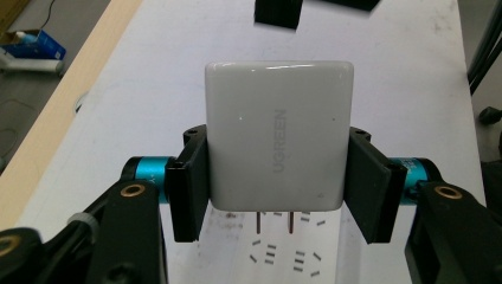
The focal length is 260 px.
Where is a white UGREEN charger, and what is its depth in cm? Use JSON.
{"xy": [277, 103], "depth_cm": 8.1}
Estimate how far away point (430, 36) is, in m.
0.331
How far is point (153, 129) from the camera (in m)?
0.344
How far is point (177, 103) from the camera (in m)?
0.358
